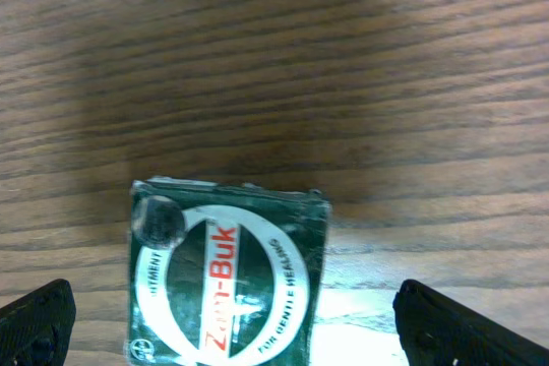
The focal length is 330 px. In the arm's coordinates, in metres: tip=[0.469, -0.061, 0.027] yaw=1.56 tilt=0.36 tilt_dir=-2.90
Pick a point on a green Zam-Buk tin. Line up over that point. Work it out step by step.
Green Zam-Buk tin: pixel (227, 240)
Where the gripper would land: (230, 289)
Offset right in the picture ≈ -0.001 m
Offset up in the picture ≈ 0.016 m
Picture right, in the arm's axes = (cos(yaw), sin(yaw)) = (cos(1.56), sin(1.56)) = (0.011, 1.000)
Picture up, in the arm's axes = (-sin(yaw), cos(yaw)) = (-1.000, 0.011)
Move = offset right · picture right + offset up · picture up = -0.001 · (0.011, 1.000) + 0.016 · (-1.000, 0.011) = (-0.016, -0.001) m
Goal = tip + move = (0.469, -0.061) + (-0.016, -0.001) = (0.453, -0.062) m
Length of the move = √((-0.016)² + (-0.001)²) = 0.016 m
Lined up before moving (within 0.02 m)? 0.016 < 0.02, so yes
